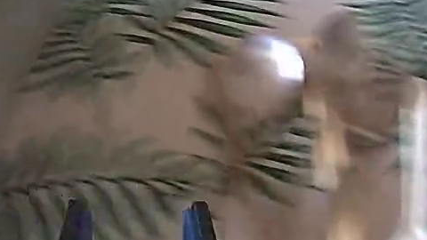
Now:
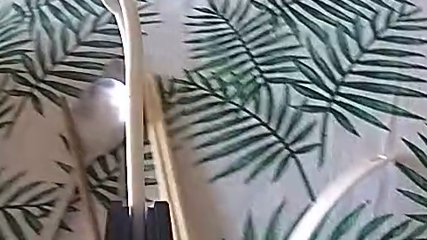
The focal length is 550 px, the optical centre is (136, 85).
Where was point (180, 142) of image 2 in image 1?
[347, 120]
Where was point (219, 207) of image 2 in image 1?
[395, 202]
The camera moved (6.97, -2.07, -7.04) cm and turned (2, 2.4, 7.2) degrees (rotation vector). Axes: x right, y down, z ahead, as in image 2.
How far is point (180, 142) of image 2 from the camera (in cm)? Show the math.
In image 1: (347, 120)
Lens distortion: too large to triangulate
Estimated depth: about 33.1 cm
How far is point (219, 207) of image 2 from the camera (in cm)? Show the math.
In image 1: (395, 202)
Lens distortion: too large to triangulate
Estimated depth: about 29.4 cm
